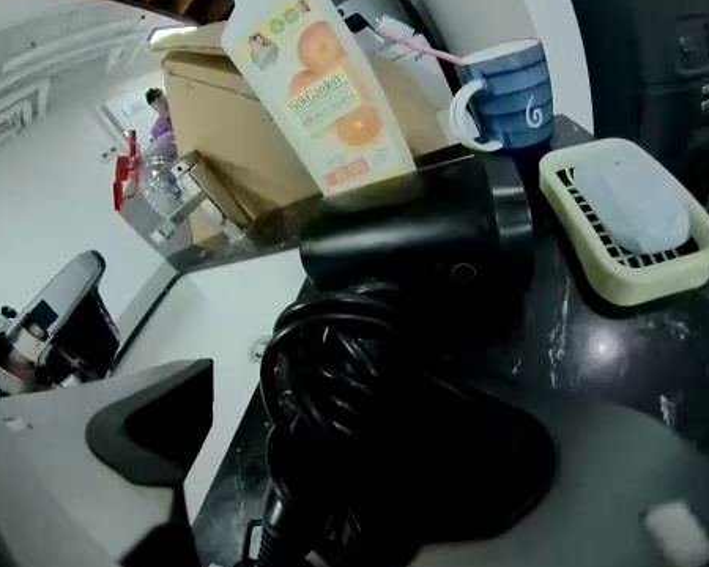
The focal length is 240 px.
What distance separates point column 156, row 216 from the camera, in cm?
70.1
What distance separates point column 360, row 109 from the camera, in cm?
16.2
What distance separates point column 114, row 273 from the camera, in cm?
150.5
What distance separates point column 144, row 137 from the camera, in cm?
154.8
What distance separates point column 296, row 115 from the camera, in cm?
16.5
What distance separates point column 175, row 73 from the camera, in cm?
17.1
